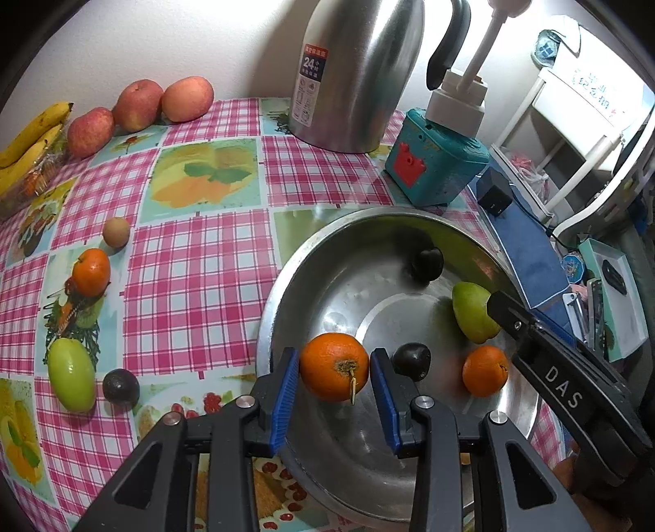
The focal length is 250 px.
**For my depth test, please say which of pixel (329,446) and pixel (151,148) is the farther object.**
pixel (151,148)

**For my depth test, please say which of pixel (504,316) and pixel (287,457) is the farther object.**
pixel (504,316)

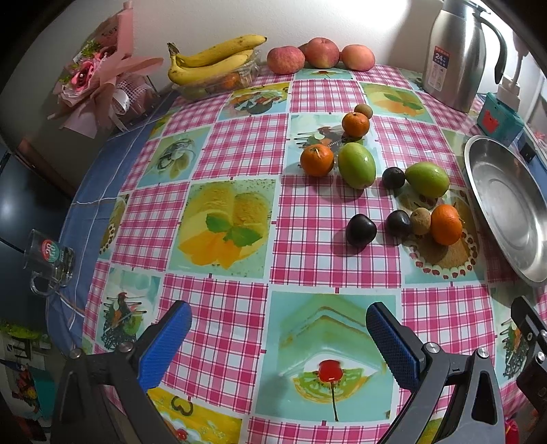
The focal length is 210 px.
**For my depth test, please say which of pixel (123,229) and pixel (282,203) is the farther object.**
pixel (123,229)

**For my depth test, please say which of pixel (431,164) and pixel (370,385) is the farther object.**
pixel (431,164)

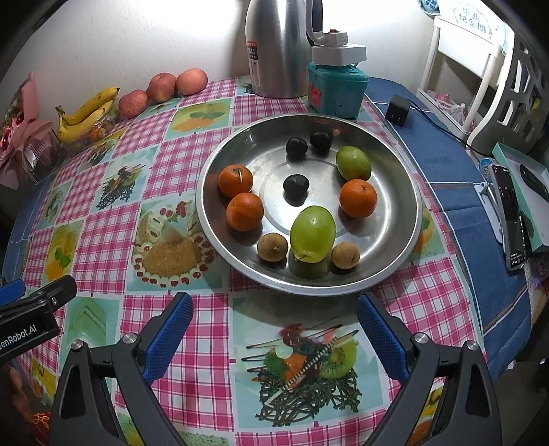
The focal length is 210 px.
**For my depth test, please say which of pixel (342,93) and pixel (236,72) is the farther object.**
pixel (236,72)

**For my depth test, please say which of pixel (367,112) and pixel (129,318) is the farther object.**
pixel (367,112)

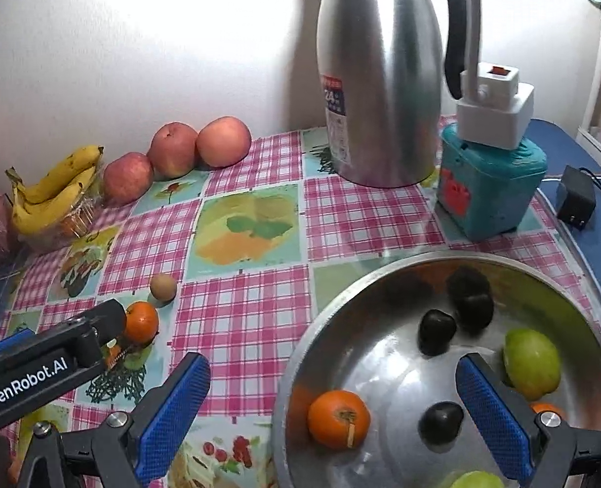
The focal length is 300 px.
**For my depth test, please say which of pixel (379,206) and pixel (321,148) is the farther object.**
pixel (321,148)

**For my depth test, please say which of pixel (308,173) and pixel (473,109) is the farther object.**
pixel (308,173)

